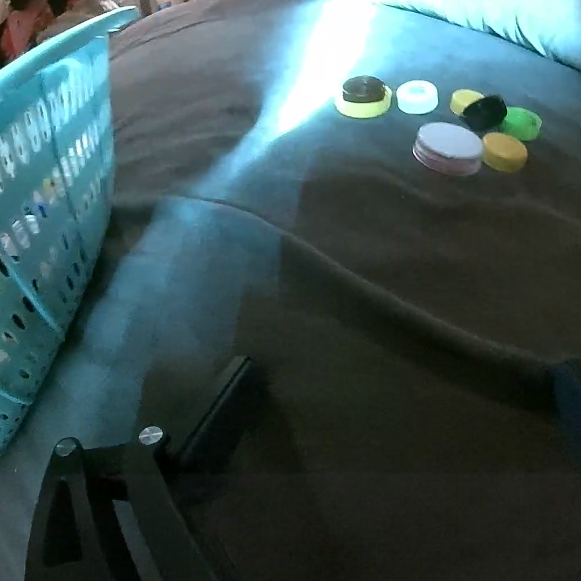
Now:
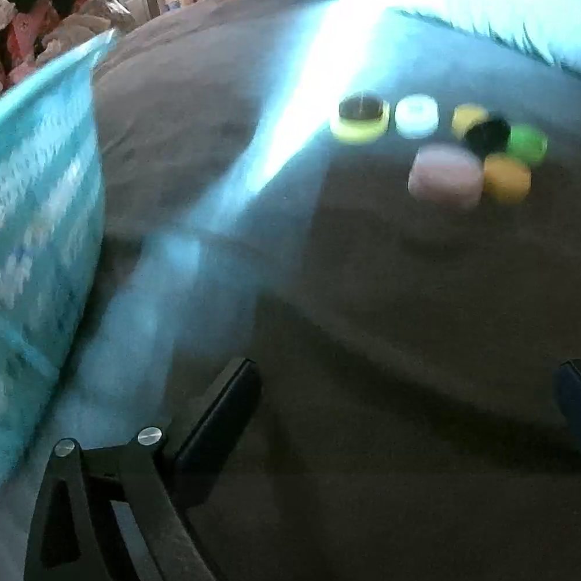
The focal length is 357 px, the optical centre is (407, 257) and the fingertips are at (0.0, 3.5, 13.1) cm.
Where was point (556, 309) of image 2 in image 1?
[556, 265]
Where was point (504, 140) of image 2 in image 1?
[501, 119]
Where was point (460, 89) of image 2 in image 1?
[457, 76]
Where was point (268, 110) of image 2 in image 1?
[273, 94]
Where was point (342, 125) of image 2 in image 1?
[346, 104]
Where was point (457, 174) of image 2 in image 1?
[458, 147]
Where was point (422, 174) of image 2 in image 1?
[425, 146]
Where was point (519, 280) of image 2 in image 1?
[519, 238]
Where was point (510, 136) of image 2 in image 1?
[506, 116]
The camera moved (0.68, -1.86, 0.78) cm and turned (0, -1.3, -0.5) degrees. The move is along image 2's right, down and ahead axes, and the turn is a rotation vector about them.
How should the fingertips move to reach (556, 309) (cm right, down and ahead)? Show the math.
Match in image 1: (556, 265)
Lens distortion: too large to triangulate
Depth by eye ≈ 14.8 cm
Right of the camera ≈ 6.7 cm
Down from the camera ≈ 2.3 cm
From the fingertips = (right, down, depth) - fingertips = (6.7, 2.3, 14.8) - (0.0, 3.5, 13.1) = (6.7, -1.2, 1.7) cm
If I closed now, would that point be between the fingertips? no
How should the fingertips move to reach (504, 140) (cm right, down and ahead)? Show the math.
Match in image 1: (501, 119)
Lens distortion: too large to triangulate
Depth by eye ≈ 21.7 cm
Right of the camera ≈ 6.4 cm
Down from the camera ≈ -7.6 cm
From the fingertips = (right, down, depth) - fingertips = (6.4, -7.6, 21.7) - (0.0, 3.5, 13.1) = (6.4, -11.1, 8.6) cm
If I closed now, would that point be between the fingertips? no
